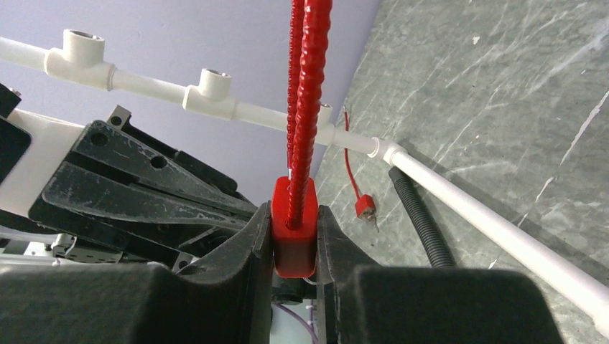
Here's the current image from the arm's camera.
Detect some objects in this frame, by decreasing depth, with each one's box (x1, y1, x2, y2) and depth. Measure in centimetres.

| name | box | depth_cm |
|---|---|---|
| black corrugated tube | [389, 167, 456, 267] | 37.5 |
| white PVC pipe frame | [0, 30, 609, 338] | 34.9 |

